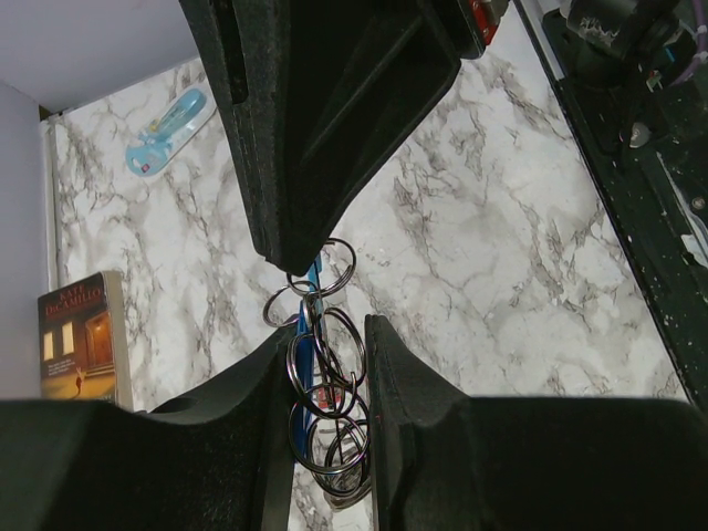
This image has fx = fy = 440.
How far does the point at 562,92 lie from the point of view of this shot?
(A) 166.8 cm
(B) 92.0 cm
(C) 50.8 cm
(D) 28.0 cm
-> C
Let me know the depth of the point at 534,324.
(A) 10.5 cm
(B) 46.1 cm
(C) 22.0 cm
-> B
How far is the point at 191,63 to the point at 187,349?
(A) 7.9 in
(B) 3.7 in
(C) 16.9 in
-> C
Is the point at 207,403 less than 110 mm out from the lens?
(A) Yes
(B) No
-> A
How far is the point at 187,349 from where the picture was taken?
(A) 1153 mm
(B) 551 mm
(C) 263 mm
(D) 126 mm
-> B
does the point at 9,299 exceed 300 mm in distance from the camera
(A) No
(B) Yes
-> B
